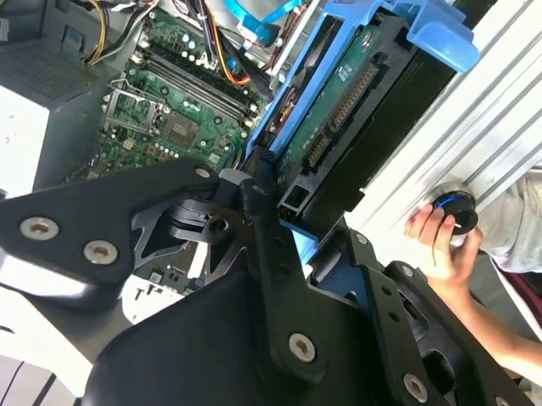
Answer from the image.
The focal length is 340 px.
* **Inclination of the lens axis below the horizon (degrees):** 57
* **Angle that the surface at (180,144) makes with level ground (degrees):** 2
